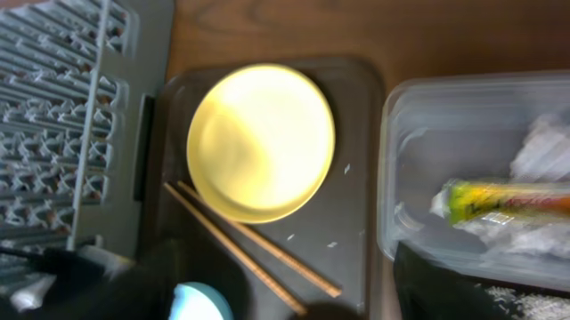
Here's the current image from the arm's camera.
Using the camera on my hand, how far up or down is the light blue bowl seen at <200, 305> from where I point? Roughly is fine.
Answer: A correction of 23 cm down.
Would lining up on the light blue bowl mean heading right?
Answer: no
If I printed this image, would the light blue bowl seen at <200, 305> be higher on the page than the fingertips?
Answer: No.
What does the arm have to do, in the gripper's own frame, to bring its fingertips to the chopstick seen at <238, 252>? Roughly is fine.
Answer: Move the gripper 5 cm left, 18 cm down and 20 cm forward.
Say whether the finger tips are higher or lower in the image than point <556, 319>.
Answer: The finger tips are higher in the image.
